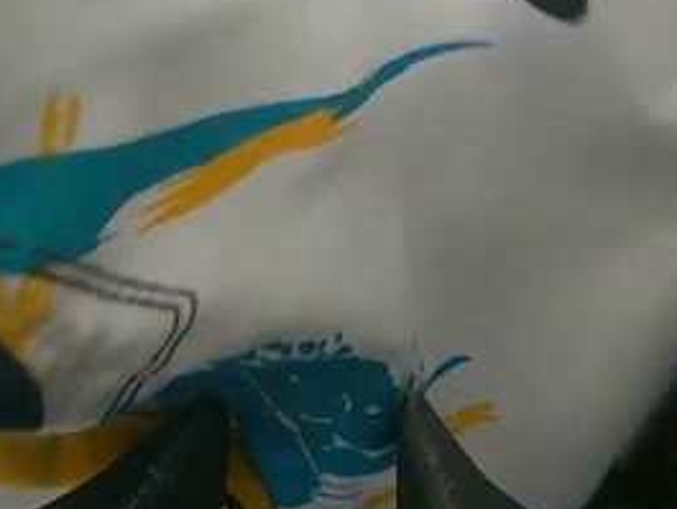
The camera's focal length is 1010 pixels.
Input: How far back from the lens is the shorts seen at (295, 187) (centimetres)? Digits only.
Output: 13.3
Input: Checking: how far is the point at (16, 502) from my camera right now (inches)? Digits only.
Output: 5.3
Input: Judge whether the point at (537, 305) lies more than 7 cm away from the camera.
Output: yes
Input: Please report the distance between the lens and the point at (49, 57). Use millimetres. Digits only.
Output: 109
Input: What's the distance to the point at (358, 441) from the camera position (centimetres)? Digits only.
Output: 14.9
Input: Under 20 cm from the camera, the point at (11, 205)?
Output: yes
